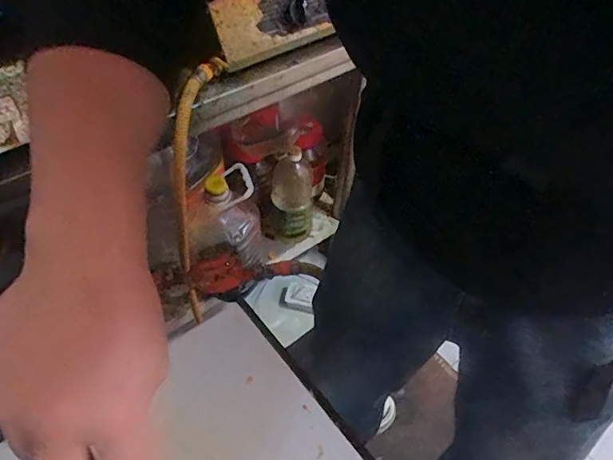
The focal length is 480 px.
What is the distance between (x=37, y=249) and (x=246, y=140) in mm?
940

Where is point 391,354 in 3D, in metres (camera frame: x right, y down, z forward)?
(0.112, 0.165, 0.639)

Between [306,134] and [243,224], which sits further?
[306,134]

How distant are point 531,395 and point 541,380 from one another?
0.094 ft

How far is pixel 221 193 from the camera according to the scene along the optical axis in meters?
0.99

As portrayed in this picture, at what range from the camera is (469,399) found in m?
0.64

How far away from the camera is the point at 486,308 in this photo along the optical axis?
0.46 metres

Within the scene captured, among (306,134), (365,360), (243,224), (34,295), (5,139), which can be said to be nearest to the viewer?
(34,295)

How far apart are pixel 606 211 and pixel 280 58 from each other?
545 millimetres

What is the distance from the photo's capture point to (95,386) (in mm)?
222

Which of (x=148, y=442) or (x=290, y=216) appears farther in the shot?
(x=290, y=216)

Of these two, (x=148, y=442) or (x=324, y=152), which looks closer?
(x=148, y=442)

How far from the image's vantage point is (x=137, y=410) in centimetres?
23.3

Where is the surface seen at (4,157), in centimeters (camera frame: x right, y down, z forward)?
(-36.6, -8.8, 58.7)

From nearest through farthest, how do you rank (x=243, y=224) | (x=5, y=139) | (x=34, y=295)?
(x=34, y=295) → (x=5, y=139) → (x=243, y=224)

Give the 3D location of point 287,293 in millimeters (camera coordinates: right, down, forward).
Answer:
(-54, 182, 1386)

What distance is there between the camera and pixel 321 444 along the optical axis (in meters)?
0.47

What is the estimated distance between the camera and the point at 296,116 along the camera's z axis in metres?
1.20

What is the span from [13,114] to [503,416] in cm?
68.1

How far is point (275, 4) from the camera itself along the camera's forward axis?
2.425 feet

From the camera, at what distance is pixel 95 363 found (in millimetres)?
225

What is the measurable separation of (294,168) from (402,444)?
71.5 centimetres

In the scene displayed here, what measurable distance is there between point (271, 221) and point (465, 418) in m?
0.80
